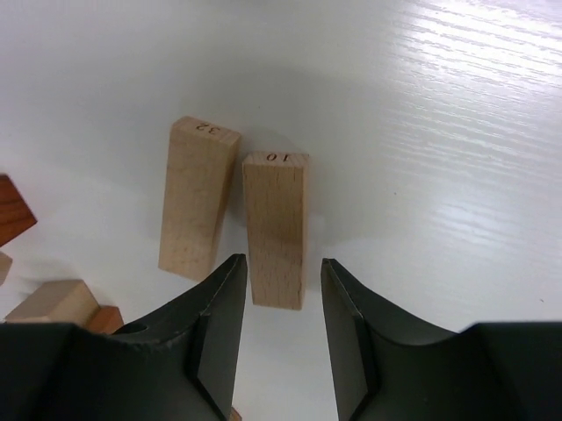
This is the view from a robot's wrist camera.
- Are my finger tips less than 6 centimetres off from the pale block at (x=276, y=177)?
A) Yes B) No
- A
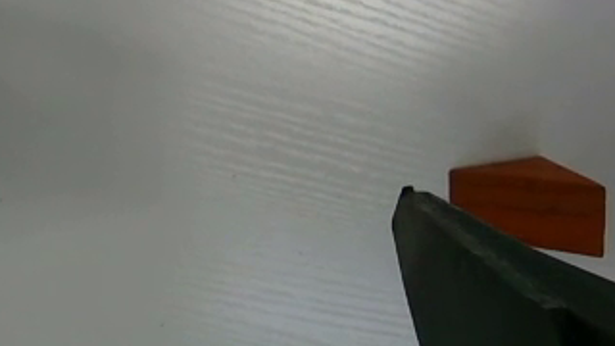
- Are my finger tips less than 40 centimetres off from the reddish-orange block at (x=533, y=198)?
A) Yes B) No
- A
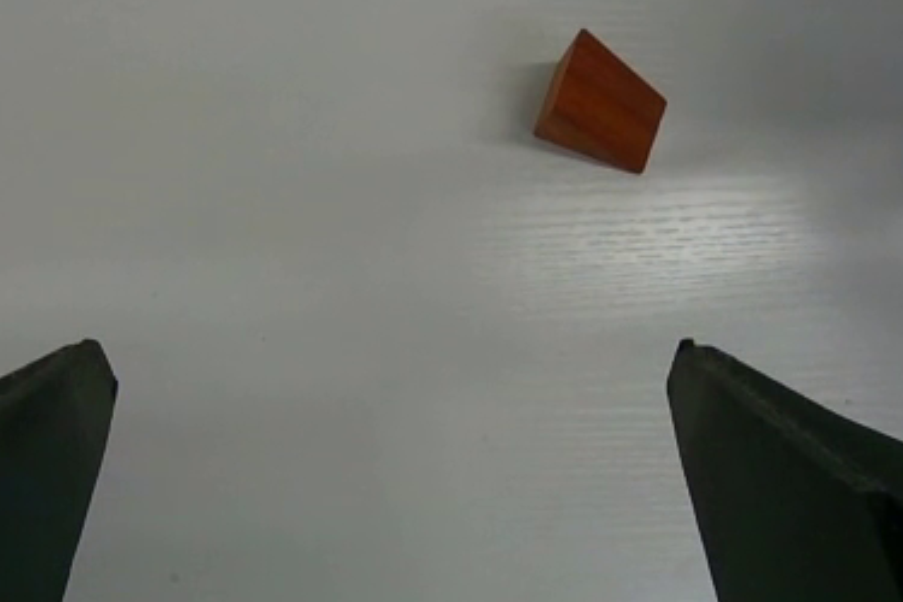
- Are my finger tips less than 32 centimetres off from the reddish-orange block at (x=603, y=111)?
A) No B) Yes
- B
